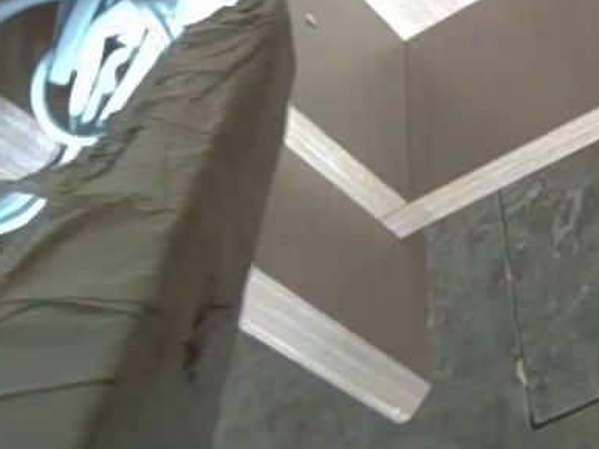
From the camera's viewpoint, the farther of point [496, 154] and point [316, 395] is point [316, 395].
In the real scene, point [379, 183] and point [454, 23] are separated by 11 cm, point to point.
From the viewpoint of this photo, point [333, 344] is 44 cm away.
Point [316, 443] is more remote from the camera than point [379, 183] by 14 cm.
